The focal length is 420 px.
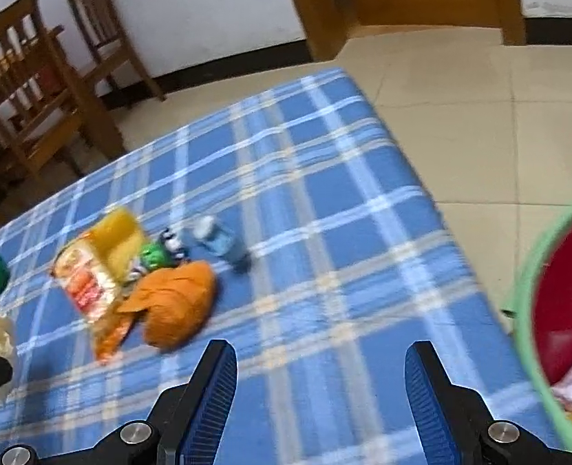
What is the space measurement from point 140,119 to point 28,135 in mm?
1010

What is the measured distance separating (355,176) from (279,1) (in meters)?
1.778

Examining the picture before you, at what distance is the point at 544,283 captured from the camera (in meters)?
0.245

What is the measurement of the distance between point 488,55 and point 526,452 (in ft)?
5.708

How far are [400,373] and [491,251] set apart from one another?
780mm

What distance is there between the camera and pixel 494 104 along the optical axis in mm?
1218

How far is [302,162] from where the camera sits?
33.4 centimetres

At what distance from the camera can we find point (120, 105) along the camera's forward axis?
257.1 centimetres

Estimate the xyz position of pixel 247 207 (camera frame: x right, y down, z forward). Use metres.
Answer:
(-0.029, -0.019, 0.319)

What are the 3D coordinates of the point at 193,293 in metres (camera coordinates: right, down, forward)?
(-0.055, 0.036, 0.249)

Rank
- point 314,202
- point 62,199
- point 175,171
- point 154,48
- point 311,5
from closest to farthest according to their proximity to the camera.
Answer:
point 314,202 → point 175,171 → point 62,199 → point 311,5 → point 154,48

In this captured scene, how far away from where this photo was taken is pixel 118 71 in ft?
7.719

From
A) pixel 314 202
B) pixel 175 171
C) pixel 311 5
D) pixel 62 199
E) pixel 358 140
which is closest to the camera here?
pixel 314 202

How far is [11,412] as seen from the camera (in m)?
0.262

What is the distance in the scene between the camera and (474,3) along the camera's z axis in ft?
5.220

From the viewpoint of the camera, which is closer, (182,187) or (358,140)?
(358,140)

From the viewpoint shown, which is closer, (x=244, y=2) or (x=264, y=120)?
(x=264, y=120)

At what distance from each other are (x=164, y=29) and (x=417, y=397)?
2.375 metres

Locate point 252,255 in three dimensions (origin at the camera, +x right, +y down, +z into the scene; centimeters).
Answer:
(-2.2, 1.5, 28.1)

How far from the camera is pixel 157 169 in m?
0.434

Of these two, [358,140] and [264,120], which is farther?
[264,120]

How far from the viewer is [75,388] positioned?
25.6cm

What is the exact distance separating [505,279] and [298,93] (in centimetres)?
62.0
